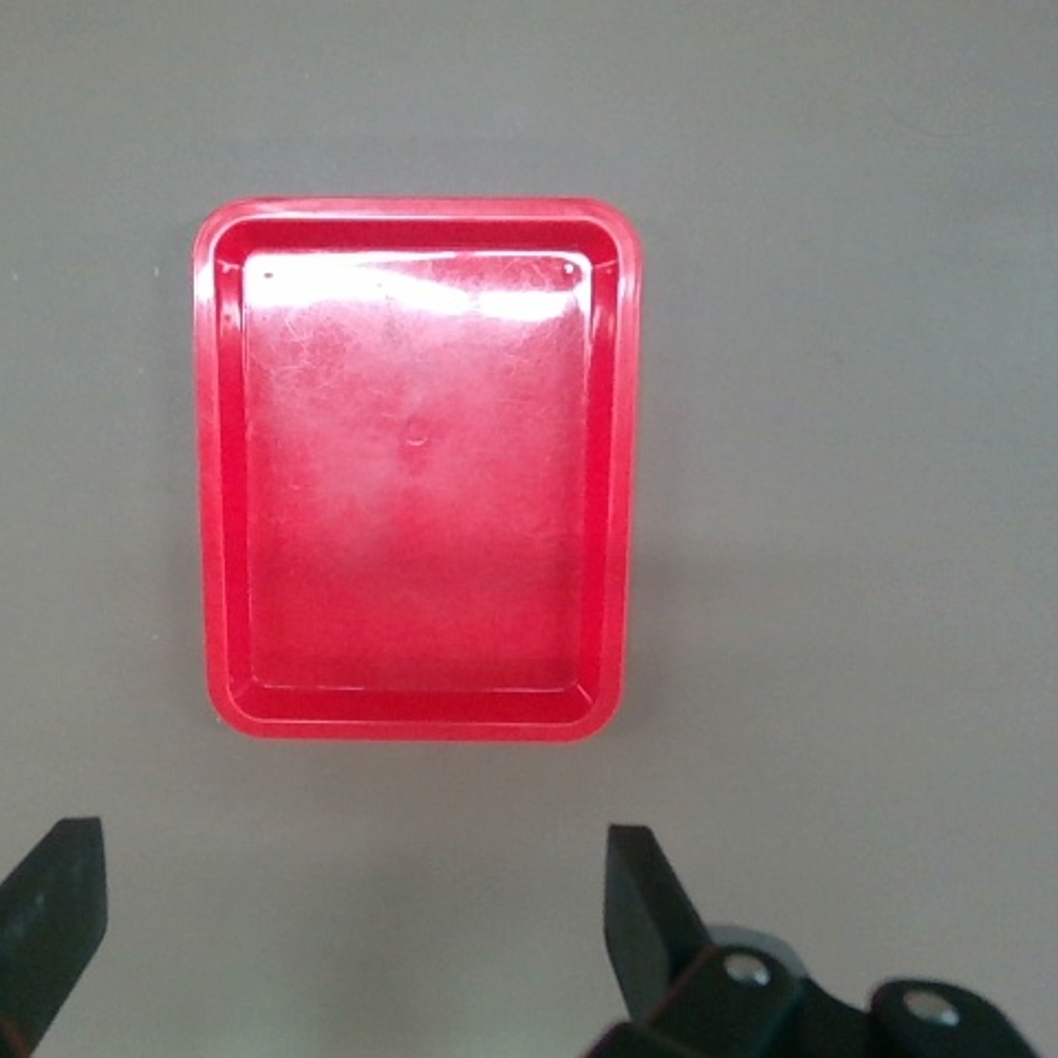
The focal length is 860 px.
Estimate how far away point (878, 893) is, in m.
0.593
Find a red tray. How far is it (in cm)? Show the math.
Position in the image: (417, 364)
Edges: (416, 201), (416, 737)
Apparent size = 737 - 201 = 536 px
True size ~ 33.0 cm
Depth = focal length * true size / apparent size = 860 * 33.0 / 536 = 52.9 cm
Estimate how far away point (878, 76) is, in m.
0.506
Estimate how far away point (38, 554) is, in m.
0.566
